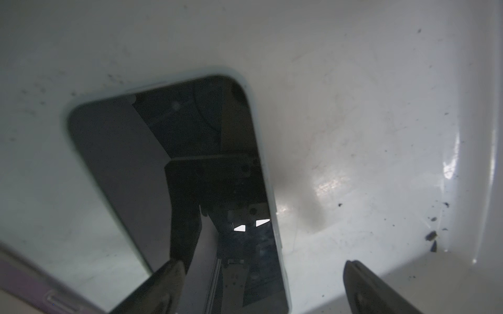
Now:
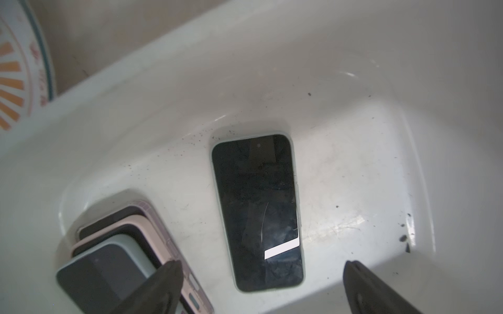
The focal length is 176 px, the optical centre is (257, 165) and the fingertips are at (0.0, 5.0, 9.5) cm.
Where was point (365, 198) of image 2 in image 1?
[387, 187]
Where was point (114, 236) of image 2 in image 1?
out of view
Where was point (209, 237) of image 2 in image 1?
[131, 273]
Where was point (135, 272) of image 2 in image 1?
out of view
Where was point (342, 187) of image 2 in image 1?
[350, 172]
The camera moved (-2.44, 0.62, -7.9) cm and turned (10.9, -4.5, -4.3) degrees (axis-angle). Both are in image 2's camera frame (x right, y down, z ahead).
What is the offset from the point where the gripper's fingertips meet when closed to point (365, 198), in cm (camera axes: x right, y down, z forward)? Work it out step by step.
In image 1: (387, 187)
Lens distortion: small
Without the rotation = (387, 187) rotated by (-10.9, 4.5, 4.3) degrees = (414, 237)
Parallax in x = 414 − 365 = 49 px
Pixels from centre = 414 − 257 = 157 px
Depth = (focal length × move right − pixels from centre × move ahead) ÷ parallax = (176 × (-2.44) − 157 × (-7.9)) ÷ 49 = (-429.44 − (-1240.3)) ÷ 49 = 810.86 ÷ 49 = 16.5 cm
Right of the camera ≈ 10.1 cm
Down from the camera ≈ 2.9 cm
Offset = (right, down, depth) − fingertips = (10.1, 2.9, 16.5) − (0.0, 5.0, 9.5) = (10.1, -2.1, 7.0) cm
Between the fingers? no
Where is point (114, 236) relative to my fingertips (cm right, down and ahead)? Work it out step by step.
In image 1: out of view, so can't triangulate
Estimated depth ≈ 14.6 cm
Right of the camera ≈ -11.9 cm
Down from the camera ≈ 5.5 cm
Offset = (right, down, depth) − fingertips = (-11.9, 5.5, 14.6) − (0.0, 5.0, 9.5) = (-11.9, 0.5, 5.1) cm
Between the fingers? no
